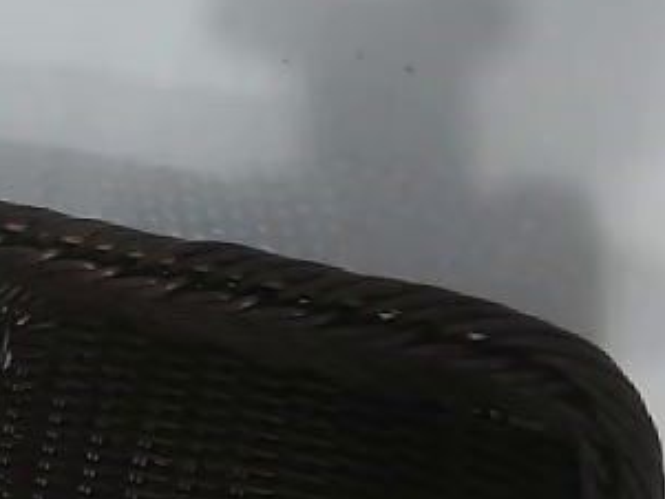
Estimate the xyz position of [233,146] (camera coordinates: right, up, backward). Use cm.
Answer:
(-3.4, 3.5, -39.5)

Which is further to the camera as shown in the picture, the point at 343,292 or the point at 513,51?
the point at 513,51

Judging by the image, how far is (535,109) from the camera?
351mm

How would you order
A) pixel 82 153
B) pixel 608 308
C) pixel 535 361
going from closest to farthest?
1. pixel 535 361
2. pixel 608 308
3. pixel 82 153

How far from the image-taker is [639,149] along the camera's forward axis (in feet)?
1.095

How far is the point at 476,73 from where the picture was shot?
362mm

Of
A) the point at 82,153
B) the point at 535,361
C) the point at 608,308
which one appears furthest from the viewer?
the point at 82,153

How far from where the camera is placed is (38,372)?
402 millimetres

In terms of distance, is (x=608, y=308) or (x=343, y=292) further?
(x=608, y=308)

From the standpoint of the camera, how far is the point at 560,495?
31.7 centimetres

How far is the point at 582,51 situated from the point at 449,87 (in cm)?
4.4

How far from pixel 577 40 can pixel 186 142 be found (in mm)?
141

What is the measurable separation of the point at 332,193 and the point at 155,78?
0.282ft

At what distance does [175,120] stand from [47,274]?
0.126m

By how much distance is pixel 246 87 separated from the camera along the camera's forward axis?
0.398 m

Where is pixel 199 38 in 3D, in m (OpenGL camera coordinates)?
(-0.046, 0.075, -0.411)

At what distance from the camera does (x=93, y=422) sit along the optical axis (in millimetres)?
388

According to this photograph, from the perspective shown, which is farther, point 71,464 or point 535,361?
point 71,464

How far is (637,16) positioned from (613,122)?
3.4 cm

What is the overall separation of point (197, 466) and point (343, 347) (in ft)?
0.450

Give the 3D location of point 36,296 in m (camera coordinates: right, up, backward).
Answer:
(-0.103, -0.017, -0.406)

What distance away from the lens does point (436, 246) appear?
0.355 meters

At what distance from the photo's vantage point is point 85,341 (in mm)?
395
